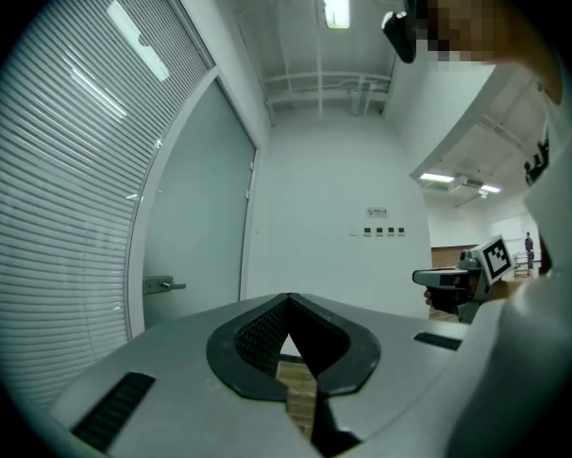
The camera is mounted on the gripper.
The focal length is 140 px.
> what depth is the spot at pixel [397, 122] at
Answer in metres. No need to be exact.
1.45 m
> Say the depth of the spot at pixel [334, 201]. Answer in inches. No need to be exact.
60 in
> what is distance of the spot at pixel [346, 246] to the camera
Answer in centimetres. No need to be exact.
139 cm
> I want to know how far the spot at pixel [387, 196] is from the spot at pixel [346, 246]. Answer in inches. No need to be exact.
31 in
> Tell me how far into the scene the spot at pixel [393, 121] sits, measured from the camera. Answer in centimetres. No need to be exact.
156 cm
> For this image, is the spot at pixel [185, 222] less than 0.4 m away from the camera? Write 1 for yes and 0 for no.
0
